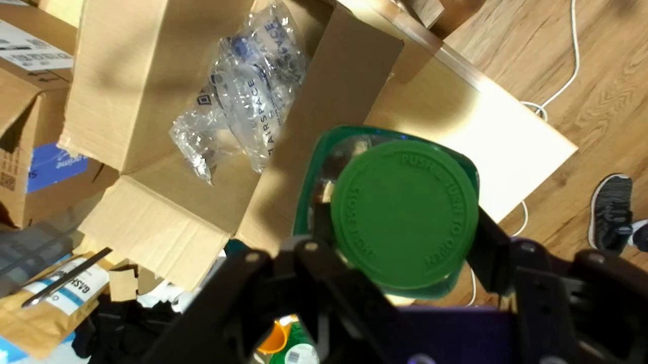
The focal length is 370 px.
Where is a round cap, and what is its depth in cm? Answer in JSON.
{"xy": [405, 212], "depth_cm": 13.9}
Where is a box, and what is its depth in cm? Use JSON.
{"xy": [152, 229], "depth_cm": 45.9}
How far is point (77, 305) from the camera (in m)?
0.73
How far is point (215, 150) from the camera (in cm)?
56.9
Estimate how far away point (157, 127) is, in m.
0.50
